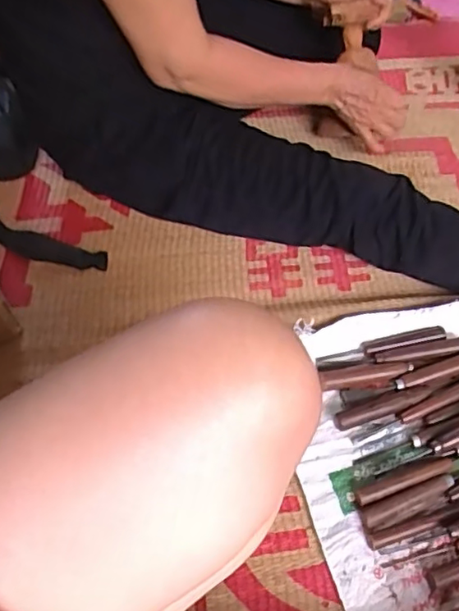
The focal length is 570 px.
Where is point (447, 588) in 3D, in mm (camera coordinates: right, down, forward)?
(210, 275, 493)

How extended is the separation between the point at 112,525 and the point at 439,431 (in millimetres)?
436

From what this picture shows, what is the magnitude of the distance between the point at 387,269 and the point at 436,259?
2.84 inches

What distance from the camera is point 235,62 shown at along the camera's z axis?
765 millimetres

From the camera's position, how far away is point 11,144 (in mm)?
897

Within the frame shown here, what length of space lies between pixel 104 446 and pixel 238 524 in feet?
0.260

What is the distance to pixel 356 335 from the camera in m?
0.701

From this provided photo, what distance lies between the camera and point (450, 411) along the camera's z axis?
62.2 cm

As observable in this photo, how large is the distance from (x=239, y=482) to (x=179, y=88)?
585 mm

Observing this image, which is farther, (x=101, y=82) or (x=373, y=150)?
(x=373, y=150)

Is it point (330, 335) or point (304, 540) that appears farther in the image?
point (330, 335)

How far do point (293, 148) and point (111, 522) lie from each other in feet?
2.080

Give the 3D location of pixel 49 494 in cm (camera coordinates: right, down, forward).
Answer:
(-8.6, 9.5, 28.3)

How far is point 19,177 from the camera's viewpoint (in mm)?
944

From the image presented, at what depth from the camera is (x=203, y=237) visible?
2.767ft

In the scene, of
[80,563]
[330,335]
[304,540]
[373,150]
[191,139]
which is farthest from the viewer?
[373,150]

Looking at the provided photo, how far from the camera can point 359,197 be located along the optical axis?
0.725 m

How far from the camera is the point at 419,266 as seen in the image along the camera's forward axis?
74.5 centimetres

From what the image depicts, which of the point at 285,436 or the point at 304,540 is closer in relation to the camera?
the point at 285,436

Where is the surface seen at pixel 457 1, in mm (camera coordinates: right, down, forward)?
(509, -652, 1305)

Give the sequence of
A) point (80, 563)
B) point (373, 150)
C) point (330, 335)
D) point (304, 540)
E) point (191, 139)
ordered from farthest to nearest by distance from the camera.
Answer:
point (373, 150)
point (191, 139)
point (330, 335)
point (304, 540)
point (80, 563)

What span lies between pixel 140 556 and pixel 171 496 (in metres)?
0.036

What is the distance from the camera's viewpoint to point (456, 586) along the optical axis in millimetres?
492
